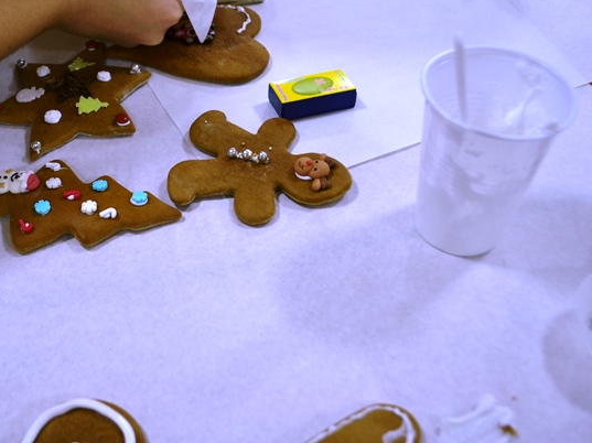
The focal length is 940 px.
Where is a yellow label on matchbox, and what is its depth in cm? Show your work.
Position in the image: (312, 94)
Edge pixels: (269, 100), (356, 88)
Apparent size = sqrt((356 - 269)^2 + (100 - 88)^2) = 88 px
True size ≈ 5.1 cm
Depth = focal length * true size / apparent size = 940 * 5.1 / 88 = 54.5 cm
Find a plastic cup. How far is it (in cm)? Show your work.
Position in the image: (484, 144)
Edge pixels: (444, 250), (517, 54)
Apparent size = sqrt((517 - 444)^2 + (250 - 54)^2) = 209 px
True size ≈ 9.7 cm
Depth = focal length * true size / apparent size = 940 * 9.7 / 209 = 43.6 cm
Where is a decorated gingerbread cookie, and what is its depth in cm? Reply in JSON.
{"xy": [70, 207], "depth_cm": 49.2}
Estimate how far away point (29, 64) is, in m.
0.591
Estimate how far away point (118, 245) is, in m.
0.481
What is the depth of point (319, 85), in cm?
54.9
